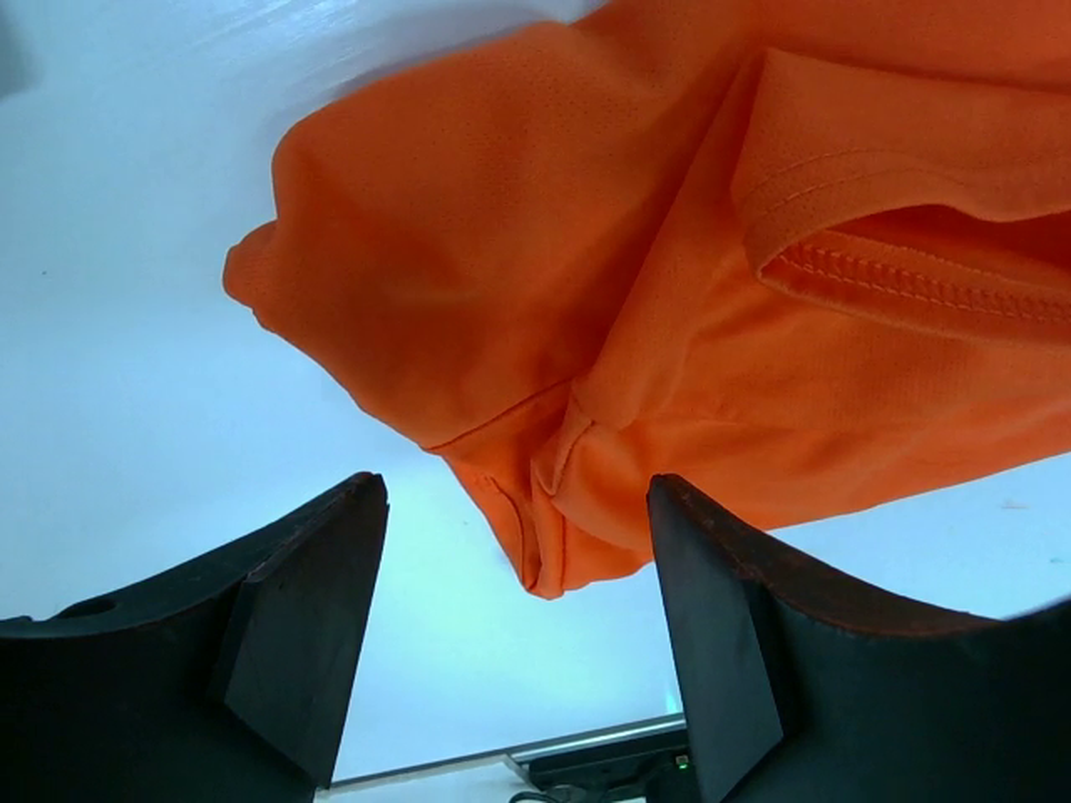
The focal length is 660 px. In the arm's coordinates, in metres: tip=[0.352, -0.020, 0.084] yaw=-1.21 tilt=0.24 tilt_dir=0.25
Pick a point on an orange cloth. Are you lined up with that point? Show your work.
Orange cloth: at (492, 255)
Spot straight below the gripper: (515, 357)
Gap right in the picture ≈ -0.004 m
Gap up in the picture ≈ 0.034 m
Picture right, in the arm's axes = (cos(yaw), sin(yaw)) = (cos(-1.21), sin(-1.21)) = (0.353, -0.936)
Picture up, in the arm's axes = (-sin(yaw), cos(yaw)) = (0.936, 0.353)
Move = gap right × picture right + gap up × picture up = -0.004 × (0.353, -0.936) + 0.034 × (0.936, 0.353) = (0.030, 0.016) m
Target = tip + move = (0.352, -0.020) + (0.030, 0.016) = (0.382, -0.004) m
Length of the move = √(0.030² + 0.016²) = 0.034 m
Lined up (within 0.02 m)? 0.034 ≥ 0.02, so no
